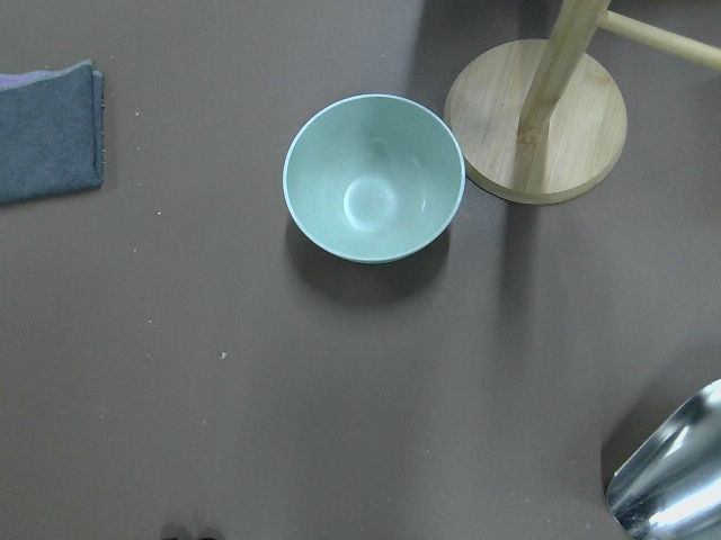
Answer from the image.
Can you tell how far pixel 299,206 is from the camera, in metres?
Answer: Around 0.386 metres.
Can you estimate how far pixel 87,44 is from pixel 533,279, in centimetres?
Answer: Around 46.4 centimetres.
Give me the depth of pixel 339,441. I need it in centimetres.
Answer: Around 38.9 centimetres.
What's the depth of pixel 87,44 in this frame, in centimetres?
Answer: Around 49.5 centimetres.
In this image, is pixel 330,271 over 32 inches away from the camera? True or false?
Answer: False.
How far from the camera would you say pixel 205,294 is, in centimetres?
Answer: Around 42.4 centimetres.
